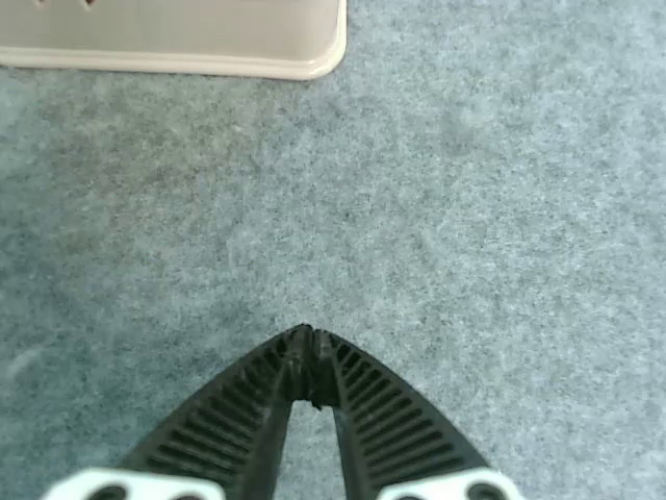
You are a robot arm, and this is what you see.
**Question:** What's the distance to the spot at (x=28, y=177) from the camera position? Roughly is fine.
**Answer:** Approximately 0.16 meters

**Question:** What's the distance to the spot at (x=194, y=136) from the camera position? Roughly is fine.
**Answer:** Approximately 0.17 meters

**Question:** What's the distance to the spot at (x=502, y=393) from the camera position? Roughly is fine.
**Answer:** Approximately 0.15 meters

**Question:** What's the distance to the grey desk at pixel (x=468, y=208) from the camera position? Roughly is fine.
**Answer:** Approximately 0.17 meters

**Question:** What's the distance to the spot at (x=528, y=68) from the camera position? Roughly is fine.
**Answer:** Approximately 0.19 meters

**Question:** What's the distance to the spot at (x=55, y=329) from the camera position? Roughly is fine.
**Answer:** Approximately 0.15 meters

